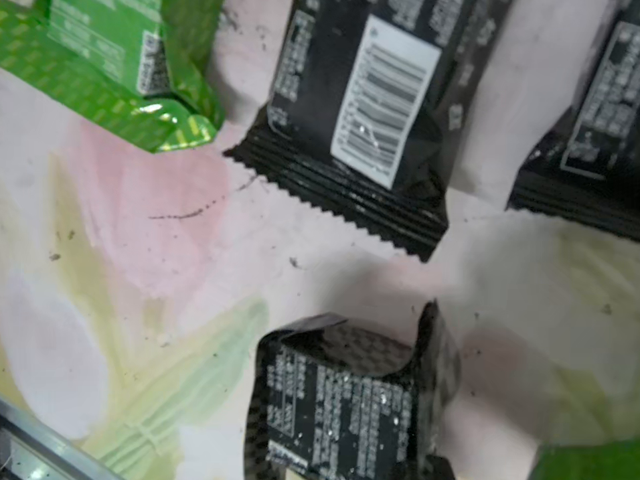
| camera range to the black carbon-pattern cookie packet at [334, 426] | 11 centimeters. |
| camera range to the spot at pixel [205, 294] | 15 centimeters. |
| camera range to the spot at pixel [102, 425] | 20 centimeters. |
